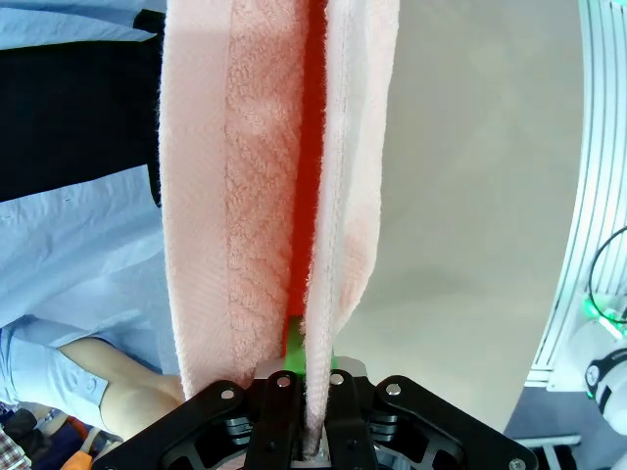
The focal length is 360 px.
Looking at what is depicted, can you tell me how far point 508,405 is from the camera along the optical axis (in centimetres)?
50.1

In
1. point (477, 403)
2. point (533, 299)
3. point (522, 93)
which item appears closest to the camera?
point (522, 93)

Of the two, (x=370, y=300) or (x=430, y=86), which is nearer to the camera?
(x=430, y=86)

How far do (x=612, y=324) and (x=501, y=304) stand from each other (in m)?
0.330

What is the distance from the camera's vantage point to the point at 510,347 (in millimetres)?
474

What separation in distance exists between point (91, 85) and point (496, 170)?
525mm

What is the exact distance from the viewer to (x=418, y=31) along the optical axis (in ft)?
1.270

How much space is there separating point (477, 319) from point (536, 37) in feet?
1.344

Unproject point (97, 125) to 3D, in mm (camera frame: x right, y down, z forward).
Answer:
(-270, -144, 373)

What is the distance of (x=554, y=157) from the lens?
0.388 meters

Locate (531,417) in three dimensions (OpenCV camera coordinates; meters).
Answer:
(1.250, 1.009, 1.575)

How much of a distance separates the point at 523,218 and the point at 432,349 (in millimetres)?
235

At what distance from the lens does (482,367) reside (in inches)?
19.45

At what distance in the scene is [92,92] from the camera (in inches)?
13.89

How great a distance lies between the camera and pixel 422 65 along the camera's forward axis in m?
0.399

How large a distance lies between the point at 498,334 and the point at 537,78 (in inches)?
14.58

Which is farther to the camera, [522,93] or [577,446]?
[577,446]

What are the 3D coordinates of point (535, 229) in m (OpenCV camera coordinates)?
(0.306, -0.015, 0.421)

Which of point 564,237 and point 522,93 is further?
point 564,237

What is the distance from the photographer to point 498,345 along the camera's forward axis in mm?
478

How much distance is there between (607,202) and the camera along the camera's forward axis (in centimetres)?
50.1

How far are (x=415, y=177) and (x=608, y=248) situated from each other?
1.518 ft

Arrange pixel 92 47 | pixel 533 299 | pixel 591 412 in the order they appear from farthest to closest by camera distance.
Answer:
pixel 591 412 → pixel 533 299 → pixel 92 47
